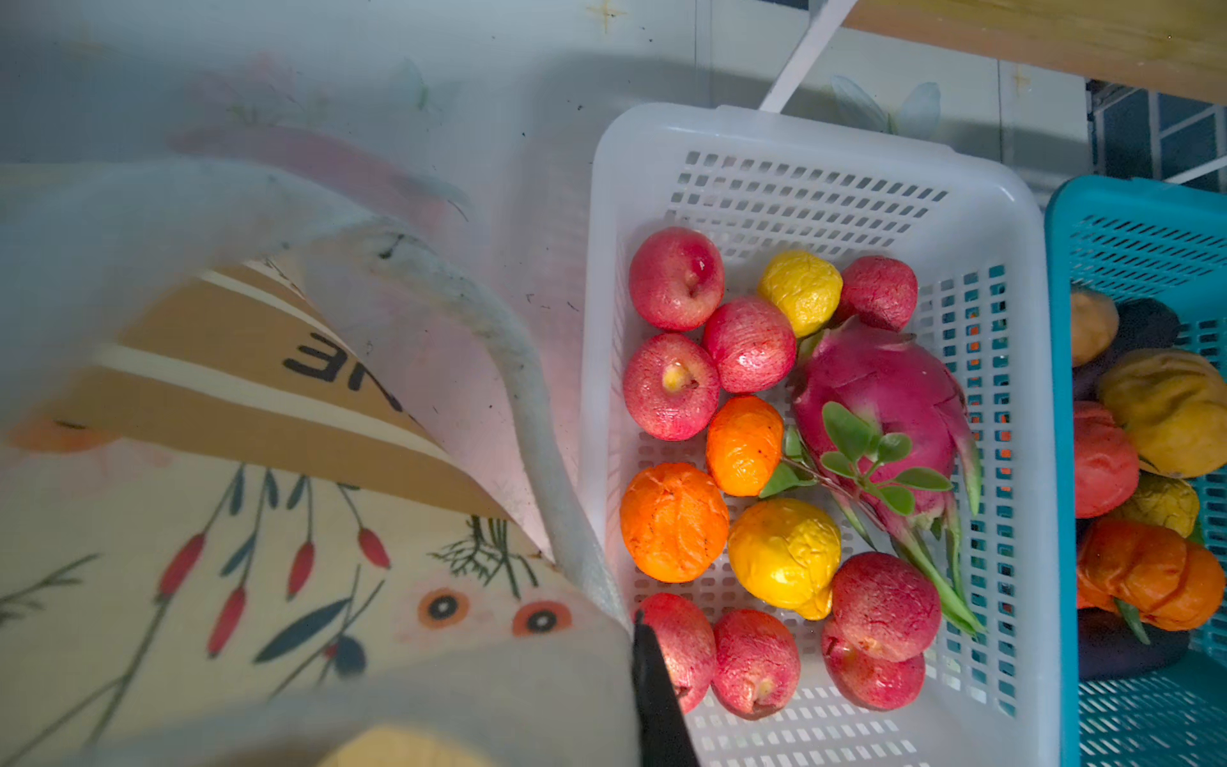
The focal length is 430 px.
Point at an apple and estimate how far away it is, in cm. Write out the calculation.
Location: (675, 264)
Opposite edges: (629, 279), (724, 279)
Span in the image = 724 − 629 = 95 px
Real span ≈ 5.8 cm
Distance = focal length × real span / span in the image = 430 × 5.8 / 95 = 26.3 cm
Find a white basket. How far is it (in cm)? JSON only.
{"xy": [773, 182], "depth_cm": 25.1}
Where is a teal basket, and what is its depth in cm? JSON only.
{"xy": [1135, 235], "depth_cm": 29.5}
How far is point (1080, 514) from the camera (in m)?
0.31
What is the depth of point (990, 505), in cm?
26.2
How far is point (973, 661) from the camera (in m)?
0.26
